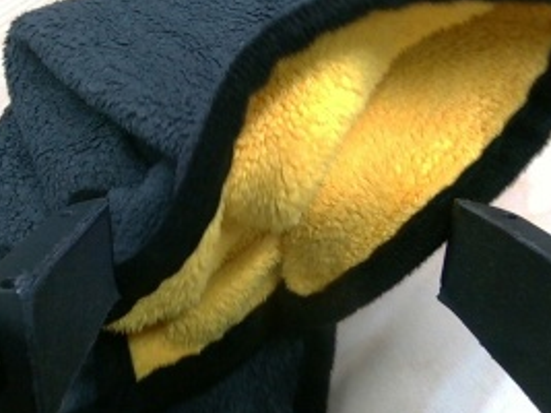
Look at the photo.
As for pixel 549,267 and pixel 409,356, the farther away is pixel 409,356.
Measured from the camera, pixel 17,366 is 0.061 meters away.
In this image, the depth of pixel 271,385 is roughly 0.116 meters.
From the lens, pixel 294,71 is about 0.081 meters away.
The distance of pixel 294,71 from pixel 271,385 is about 0.078 meters.
